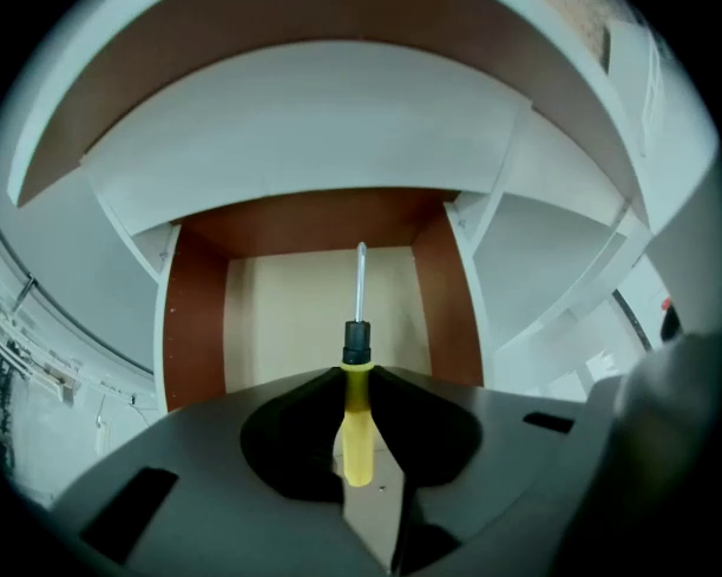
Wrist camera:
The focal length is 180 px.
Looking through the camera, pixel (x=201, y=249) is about 16 cm away.
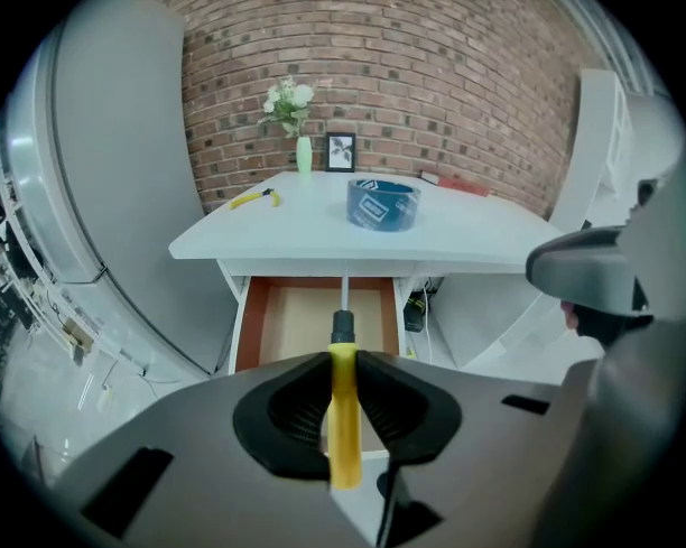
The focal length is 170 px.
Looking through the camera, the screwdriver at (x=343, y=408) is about 10 cm away.
